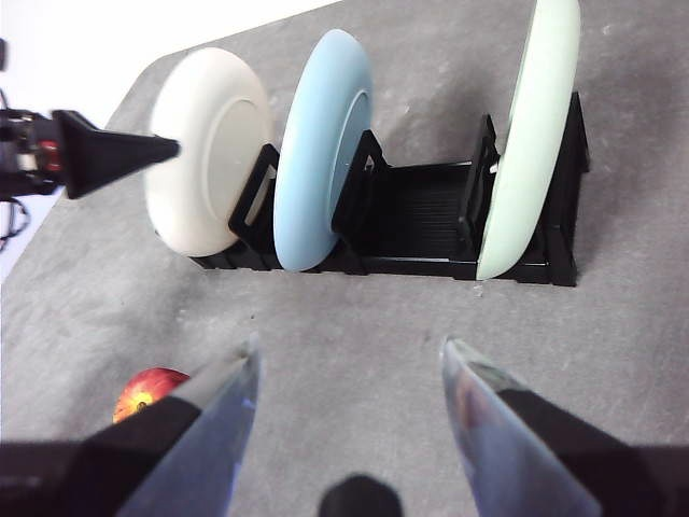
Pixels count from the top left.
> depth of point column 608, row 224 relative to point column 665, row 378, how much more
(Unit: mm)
67 millimetres.
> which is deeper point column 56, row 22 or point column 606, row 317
Point column 56, row 22.
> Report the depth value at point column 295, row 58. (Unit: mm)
725 millimetres.
